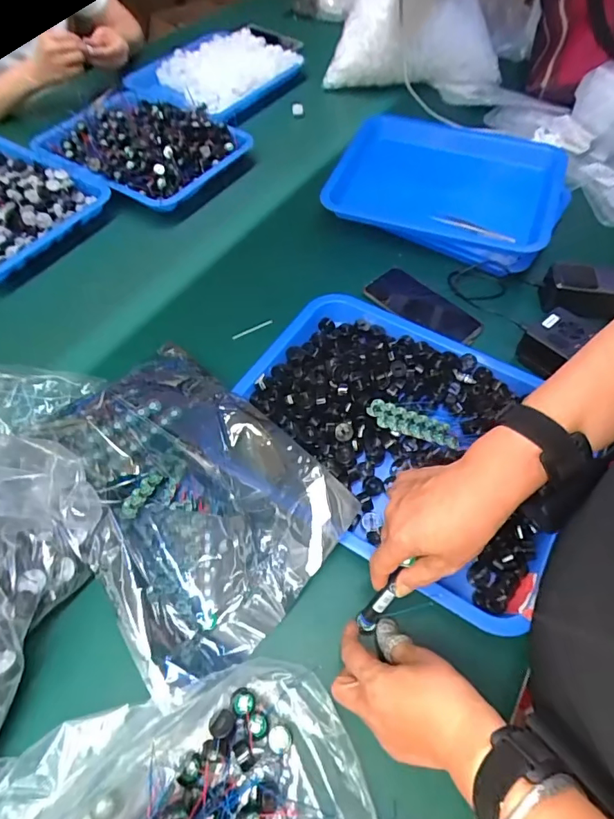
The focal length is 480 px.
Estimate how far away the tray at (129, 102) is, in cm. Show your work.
Edges: (31, 146), (253, 142)
Physical size parallel to the image plane ≈ 35.2 cm
Apparent size = √((253 - 31)² + (146 - 142)²) = 222 px
Depth = focal length · physical size / apparent size = 480 · 35.2 / 222 = 76.1 cm
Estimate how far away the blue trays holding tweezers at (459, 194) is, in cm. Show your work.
Edges: (348, 146), (557, 224)
Physical size parallel to the image plane ≈ 34.3 cm
Apparent size = √((557 - 348)² + (224 - 146)²) = 223 px
Depth = focal length · physical size / apparent size = 480 · 34.3 / 223 = 73.8 cm
